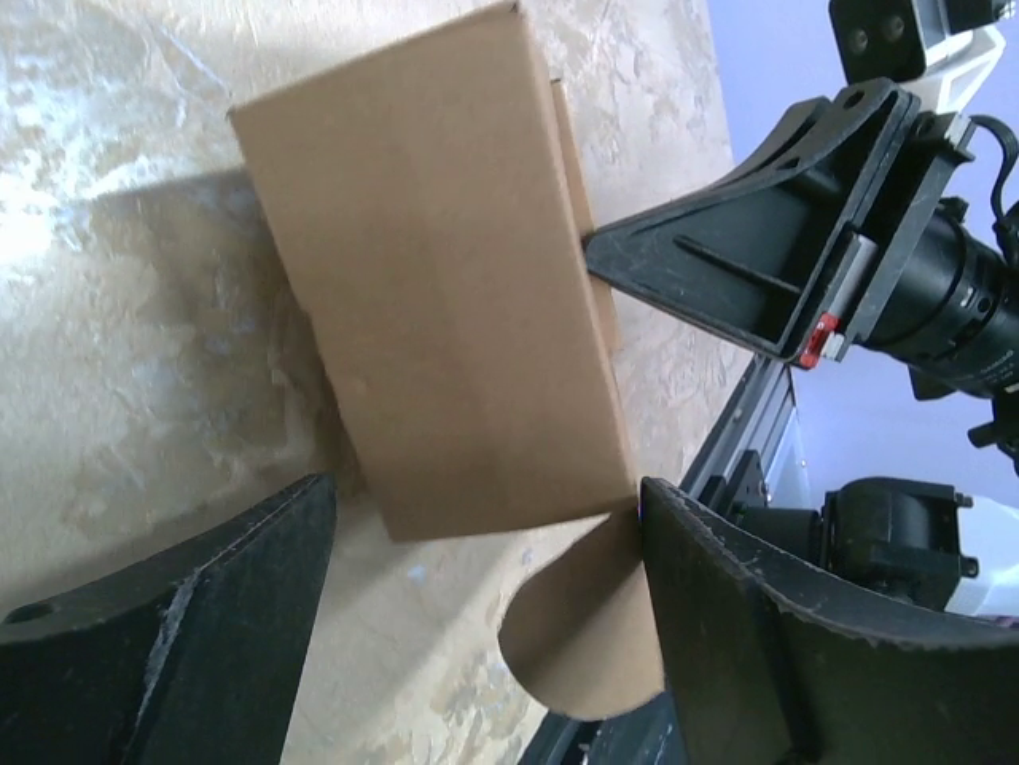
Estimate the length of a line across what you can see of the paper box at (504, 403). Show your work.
Real size ~ 14.8 cm
Endpoints: (376, 53), (617, 711)
Size in the image = sqrt((617 - 376)**2 + (711 - 53)**2) = 701 px
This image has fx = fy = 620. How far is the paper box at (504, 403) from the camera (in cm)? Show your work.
Depth = focal length * real size / size in the image = 620 * 14.8 / 701 = 13.1 cm
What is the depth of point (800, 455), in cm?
73.6
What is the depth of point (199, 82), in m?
0.162
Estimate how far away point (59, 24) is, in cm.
13.7
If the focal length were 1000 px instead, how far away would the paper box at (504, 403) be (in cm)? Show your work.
Depth = focal length * real size / size in the image = 1000 * 14.8 / 701 = 21.1 cm
